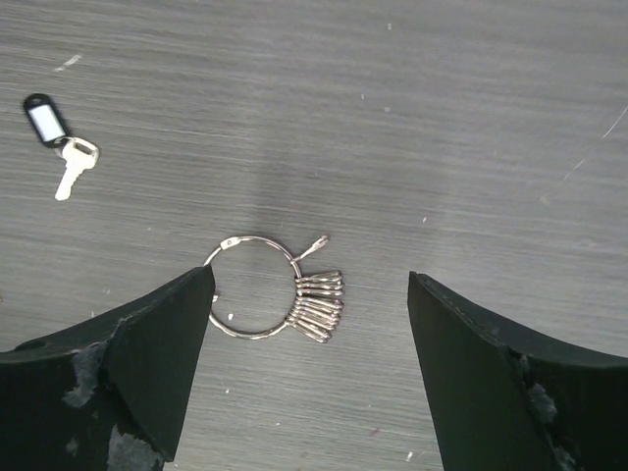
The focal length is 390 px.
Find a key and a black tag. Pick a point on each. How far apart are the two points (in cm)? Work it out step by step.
Key: pixel (79, 154), depth: about 30.3 cm
Black tag: pixel (44, 117), depth: about 29.7 cm
Offset across the image: about 3.7 cm
Depth offset = 30.3 - 29.7 = 0.6 cm
Distance = sqrt(offset across the image^2 + depth offset^2) = sqrt(3.7^2 + 0.6^2) = 3.7 cm
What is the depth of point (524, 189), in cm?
29.9
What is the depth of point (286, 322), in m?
0.304
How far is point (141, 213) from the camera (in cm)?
30.6
